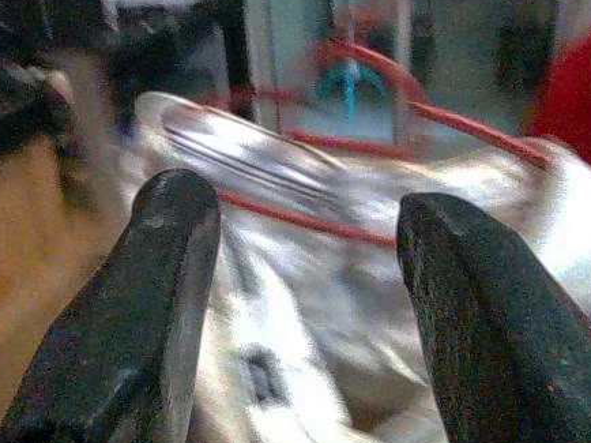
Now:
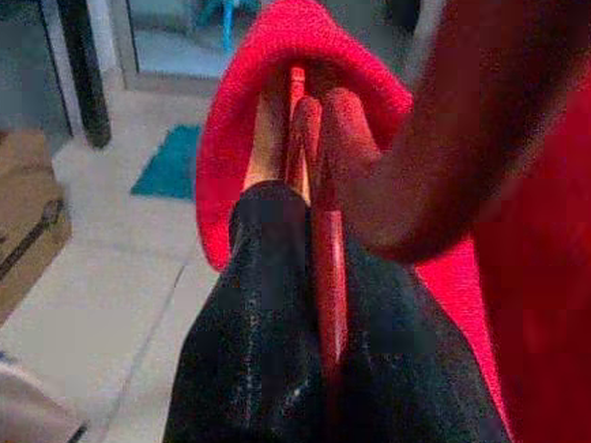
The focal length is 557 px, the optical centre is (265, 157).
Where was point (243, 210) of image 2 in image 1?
on the gripper
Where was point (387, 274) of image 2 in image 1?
on the gripper
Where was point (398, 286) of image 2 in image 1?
on the gripper
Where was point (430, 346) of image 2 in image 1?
on the gripper
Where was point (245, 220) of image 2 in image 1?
on the gripper
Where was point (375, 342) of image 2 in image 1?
on the gripper
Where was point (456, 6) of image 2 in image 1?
on the gripper
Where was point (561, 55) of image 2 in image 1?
on the gripper
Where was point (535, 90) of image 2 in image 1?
on the gripper
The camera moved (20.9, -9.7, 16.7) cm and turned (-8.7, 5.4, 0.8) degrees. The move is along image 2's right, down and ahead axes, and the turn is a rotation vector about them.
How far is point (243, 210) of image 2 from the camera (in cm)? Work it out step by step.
Match in image 1: it moves with the camera, so can't triangulate
Depth ~ 8.4 cm
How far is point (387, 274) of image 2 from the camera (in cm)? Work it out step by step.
Match in image 1: it moves with the camera, so can't triangulate
Depth ~ 6.8 cm
